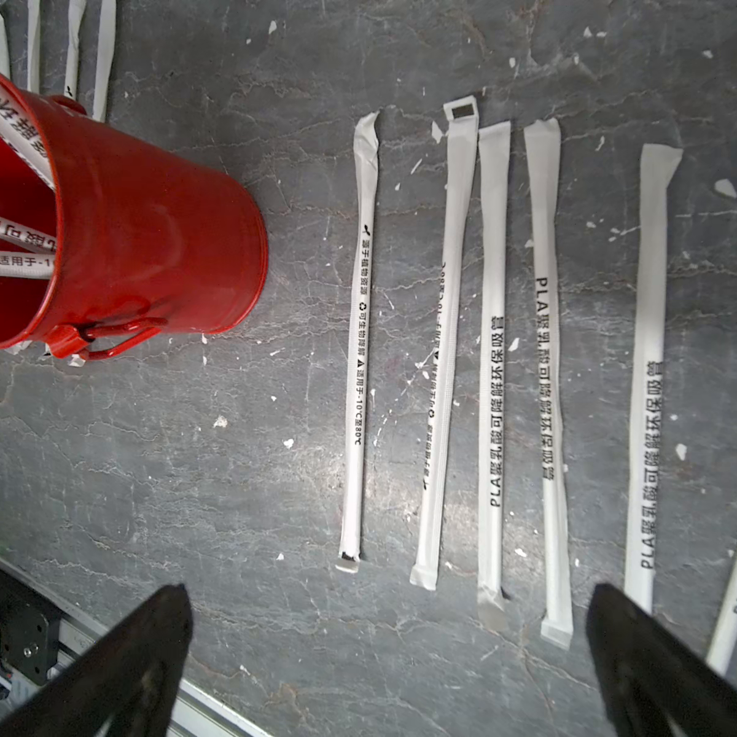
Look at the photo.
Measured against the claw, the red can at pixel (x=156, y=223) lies left.
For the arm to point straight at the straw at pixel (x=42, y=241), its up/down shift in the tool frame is 5.4cm up.
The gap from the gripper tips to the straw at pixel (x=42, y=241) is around 20.0cm.
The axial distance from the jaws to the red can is 11.7cm.
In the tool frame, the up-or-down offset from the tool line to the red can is 6.1cm up.
